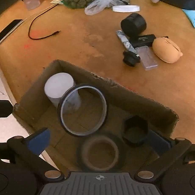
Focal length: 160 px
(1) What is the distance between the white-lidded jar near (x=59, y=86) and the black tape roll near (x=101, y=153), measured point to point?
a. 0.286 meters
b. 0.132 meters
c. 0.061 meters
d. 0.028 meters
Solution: b.
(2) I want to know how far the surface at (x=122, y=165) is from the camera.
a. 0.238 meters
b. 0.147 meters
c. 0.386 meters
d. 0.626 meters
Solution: a.
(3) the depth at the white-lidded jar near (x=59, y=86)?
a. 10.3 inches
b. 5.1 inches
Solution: a.
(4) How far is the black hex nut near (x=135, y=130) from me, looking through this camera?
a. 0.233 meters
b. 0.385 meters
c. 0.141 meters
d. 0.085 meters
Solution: a.
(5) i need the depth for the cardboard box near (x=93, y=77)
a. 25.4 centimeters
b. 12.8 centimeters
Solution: a.
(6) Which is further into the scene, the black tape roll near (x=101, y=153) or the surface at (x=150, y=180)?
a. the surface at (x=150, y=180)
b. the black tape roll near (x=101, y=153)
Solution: b.
